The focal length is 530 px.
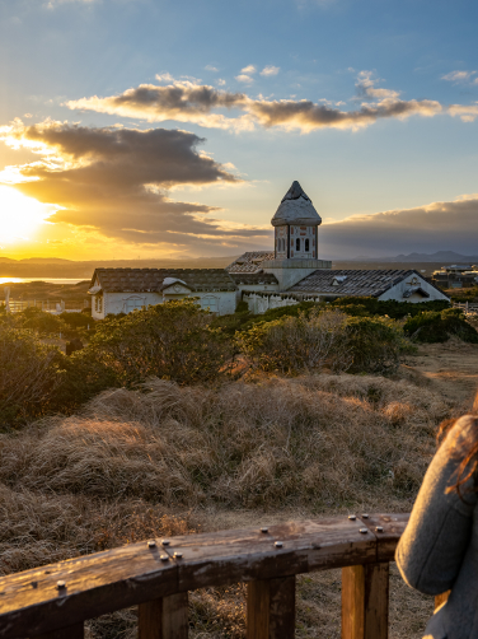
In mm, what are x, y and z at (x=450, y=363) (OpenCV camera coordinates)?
(6515, 1349, 16241)

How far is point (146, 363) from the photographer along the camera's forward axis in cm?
965

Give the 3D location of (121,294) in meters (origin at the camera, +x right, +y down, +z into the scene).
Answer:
(-7.05, -1.50, 32.41)

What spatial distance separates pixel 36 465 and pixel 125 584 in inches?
184

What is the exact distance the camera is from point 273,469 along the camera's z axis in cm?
634

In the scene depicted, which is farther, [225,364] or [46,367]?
[225,364]

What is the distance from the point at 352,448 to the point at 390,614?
3.03 meters

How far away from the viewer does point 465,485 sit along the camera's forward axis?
1324 millimetres

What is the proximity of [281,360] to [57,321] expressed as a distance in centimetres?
736

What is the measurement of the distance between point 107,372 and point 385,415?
4.58 metres

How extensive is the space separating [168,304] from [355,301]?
1867 centimetres

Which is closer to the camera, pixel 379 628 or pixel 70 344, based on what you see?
pixel 379 628

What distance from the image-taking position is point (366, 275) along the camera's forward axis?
3515 centimetres

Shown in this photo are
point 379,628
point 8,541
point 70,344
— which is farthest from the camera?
point 70,344

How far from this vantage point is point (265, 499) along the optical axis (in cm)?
583

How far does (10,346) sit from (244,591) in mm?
5024

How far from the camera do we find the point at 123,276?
33645mm

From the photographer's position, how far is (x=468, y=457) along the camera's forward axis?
131 cm

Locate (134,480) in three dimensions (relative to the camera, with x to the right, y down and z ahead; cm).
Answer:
(-108, 165, 563)

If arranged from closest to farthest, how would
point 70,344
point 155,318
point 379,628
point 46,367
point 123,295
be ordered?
1. point 379,628
2. point 46,367
3. point 155,318
4. point 70,344
5. point 123,295

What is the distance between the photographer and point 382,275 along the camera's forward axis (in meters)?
34.2

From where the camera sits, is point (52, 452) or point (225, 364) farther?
point (225, 364)

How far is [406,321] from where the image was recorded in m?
22.5
